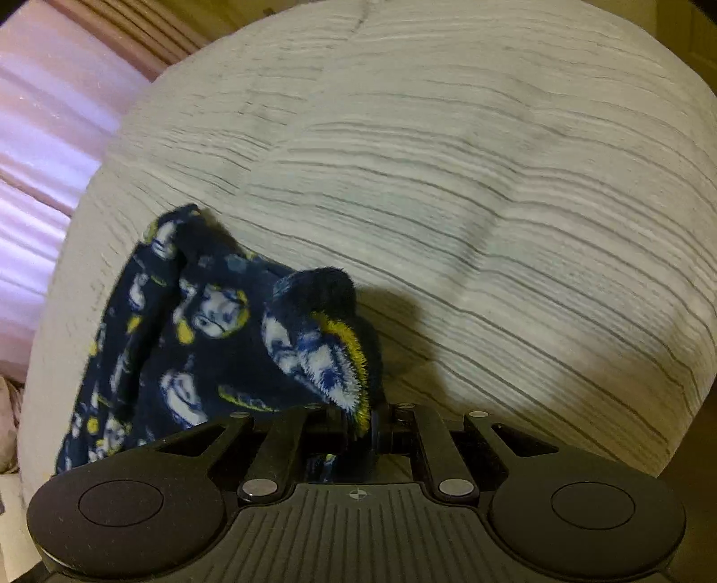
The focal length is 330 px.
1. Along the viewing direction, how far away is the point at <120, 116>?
Approx. 1188 mm.
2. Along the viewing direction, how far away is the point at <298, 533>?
Approx. 46 mm.
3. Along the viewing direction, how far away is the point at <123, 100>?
Approx. 1147 mm.
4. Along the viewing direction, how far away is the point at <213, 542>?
Approx. 42 mm.
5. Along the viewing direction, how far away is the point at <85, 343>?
Approx. 469 mm.
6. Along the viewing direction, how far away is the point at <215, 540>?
Approx. 42 mm.
